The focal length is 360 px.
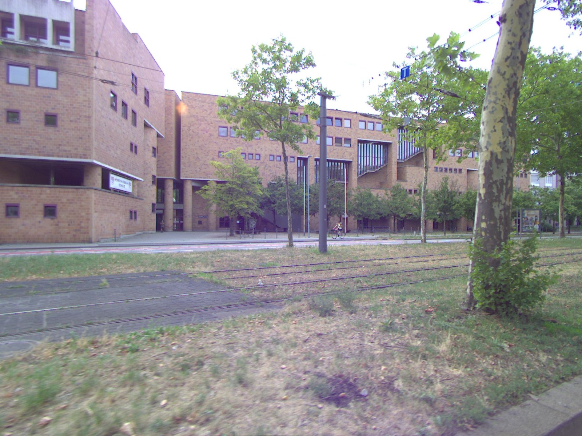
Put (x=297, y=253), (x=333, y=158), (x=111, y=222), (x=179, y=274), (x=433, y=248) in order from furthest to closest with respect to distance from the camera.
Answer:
(x=333, y=158) > (x=111, y=222) > (x=433, y=248) > (x=297, y=253) > (x=179, y=274)

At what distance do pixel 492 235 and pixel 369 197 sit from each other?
1864 inches

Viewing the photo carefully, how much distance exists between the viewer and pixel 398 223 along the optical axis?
62073 mm

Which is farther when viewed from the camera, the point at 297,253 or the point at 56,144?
the point at 56,144

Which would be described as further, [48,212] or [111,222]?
[111,222]

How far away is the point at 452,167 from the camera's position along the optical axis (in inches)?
2989

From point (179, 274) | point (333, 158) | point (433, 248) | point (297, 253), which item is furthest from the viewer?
point (333, 158)

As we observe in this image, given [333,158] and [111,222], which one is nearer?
[111,222]

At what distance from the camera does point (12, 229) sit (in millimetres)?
24960

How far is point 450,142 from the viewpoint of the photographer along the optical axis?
95.7 ft

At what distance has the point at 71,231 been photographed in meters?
26.4

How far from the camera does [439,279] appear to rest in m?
8.71

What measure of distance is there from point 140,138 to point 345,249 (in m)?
30.6

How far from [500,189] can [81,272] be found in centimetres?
996

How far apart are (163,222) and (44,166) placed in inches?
881

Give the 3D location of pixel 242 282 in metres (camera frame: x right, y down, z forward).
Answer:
(-1.17, 1.47, 8.48)

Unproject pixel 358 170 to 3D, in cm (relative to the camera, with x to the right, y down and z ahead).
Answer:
(1230, -833, 6650)

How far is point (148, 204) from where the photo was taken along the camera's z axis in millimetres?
42257

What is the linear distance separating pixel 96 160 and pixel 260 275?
79.6 feet

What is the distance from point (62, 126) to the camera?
2624 cm

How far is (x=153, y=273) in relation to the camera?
31.3 ft

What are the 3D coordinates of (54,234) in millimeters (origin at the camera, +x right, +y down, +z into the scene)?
(-17818, 1223, 25973)

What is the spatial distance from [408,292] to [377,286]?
3.13 feet
